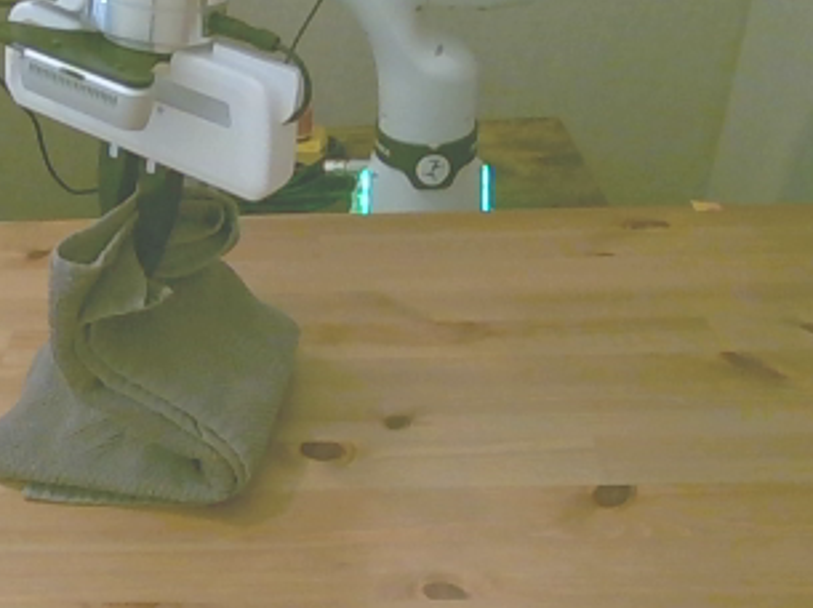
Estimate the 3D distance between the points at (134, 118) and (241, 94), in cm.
8.1
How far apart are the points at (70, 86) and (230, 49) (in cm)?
11.5
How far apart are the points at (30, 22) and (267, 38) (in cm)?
16.2
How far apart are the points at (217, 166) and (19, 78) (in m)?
0.153
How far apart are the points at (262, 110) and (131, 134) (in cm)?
9.7
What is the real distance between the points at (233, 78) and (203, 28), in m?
0.035
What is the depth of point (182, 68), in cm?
60.0
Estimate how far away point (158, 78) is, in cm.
61.5
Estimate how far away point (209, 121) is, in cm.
60.5
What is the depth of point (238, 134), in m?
0.598
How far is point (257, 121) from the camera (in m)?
0.588
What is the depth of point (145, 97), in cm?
62.3
